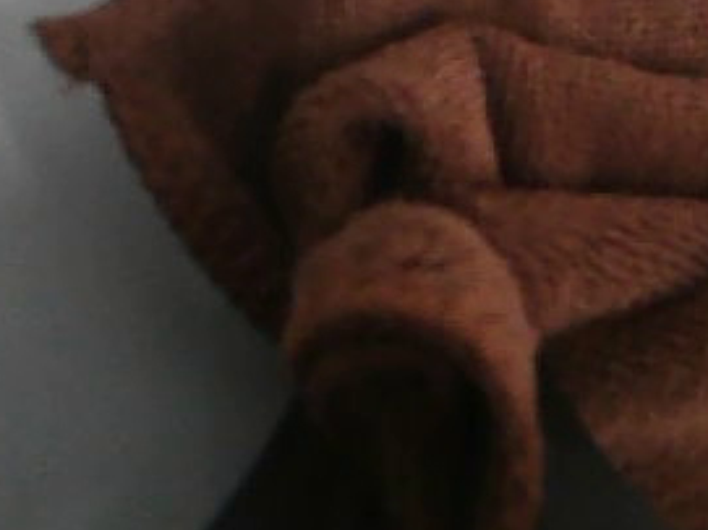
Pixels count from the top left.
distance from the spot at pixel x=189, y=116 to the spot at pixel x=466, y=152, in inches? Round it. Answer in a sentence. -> Measured point to point, the spot at pixel x=189, y=116 and the spot at pixel x=466, y=152 are 1 in apart.
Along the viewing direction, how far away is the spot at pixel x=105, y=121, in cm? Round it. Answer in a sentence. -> The spot at pixel x=105, y=121 appears at a camera distance of 12 cm.
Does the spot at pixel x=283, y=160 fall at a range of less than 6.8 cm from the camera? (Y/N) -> N.
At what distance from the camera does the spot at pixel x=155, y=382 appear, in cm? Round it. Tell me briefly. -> The depth of the spot at pixel x=155, y=382 is 12 cm.
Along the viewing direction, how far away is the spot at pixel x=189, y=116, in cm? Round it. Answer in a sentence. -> In camera coordinates, the spot at pixel x=189, y=116 has a depth of 11 cm.
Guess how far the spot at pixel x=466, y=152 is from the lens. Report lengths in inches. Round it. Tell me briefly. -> The spot at pixel x=466, y=152 sits 5 in from the camera.
